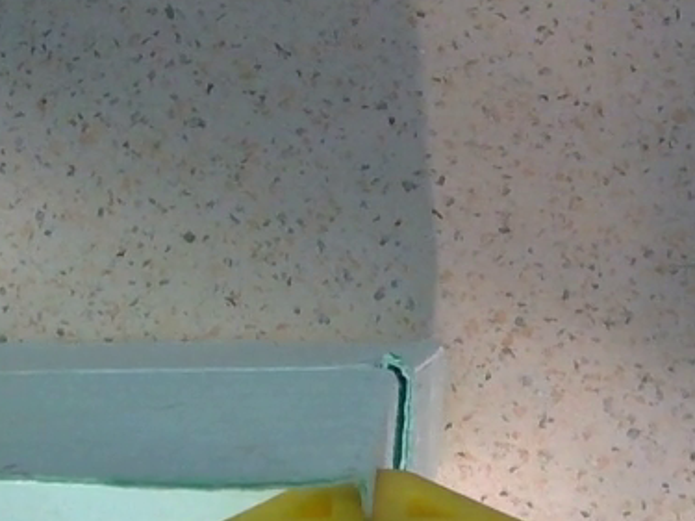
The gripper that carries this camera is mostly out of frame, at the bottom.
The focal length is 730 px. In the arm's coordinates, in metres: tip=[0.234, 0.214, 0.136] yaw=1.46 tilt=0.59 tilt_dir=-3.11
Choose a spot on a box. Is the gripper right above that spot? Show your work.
Box: pixel (80, 431)
Spot straight below the gripper: (411, 410)
Gap right in the picture ~ -0.043 m
Gap up in the picture ~ 0.009 m (measured parallel to the ground, though from here the point appears below the landing spot)
Picture right, in the arm's axes = (cos(yaw), sin(yaw)) = (cos(1.46), sin(1.46)) = (0.111, 0.994)
Picture up, in the arm's axes = (-sin(yaw), cos(yaw)) = (-0.994, 0.111)
Move = gap right * picture right + gap up * picture up = -0.043 * (0.111, 0.994) + 0.009 * (-0.994, 0.111) = (-0.014, -0.042) m
Target = tip + move = (0.234, 0.214) + (-0.014, -0.042) = (0.220, 0.172) m
Distance to move = sqrt((-0.014)**2 + (-0.042)**2) = 0.044 m
Lined up (within 0.02 m)? 0.044 >= 0.02, so no
